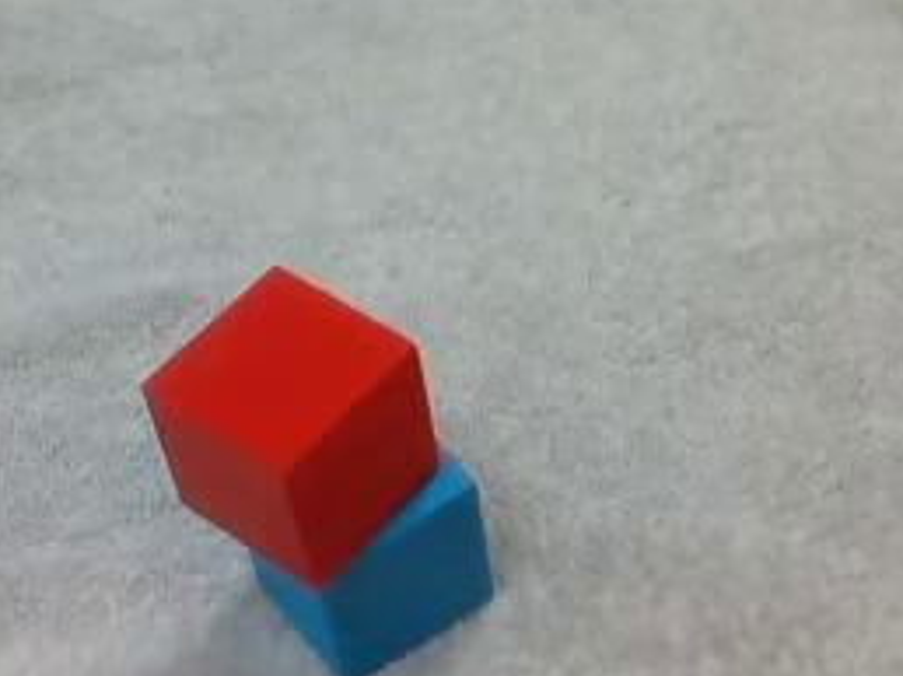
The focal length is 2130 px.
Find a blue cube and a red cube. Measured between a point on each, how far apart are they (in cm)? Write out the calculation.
Blue cube: at (418, 579), depth ~ 42.9 cm
Red cube: at (292, 411), depth ~ 39.8 cm
Offset in the image plane ~ 4.3 cm
Depth offset = 42.9 - 39.8 = 3.1 cm
Straight-line distance = sqrt(offset in the image plane**2 + depth offset**2) = sqrt(4.3**2 + 3.1**2) = 5.3 cm
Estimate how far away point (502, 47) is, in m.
0.59
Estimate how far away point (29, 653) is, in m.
0.45
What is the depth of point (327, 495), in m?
0.40
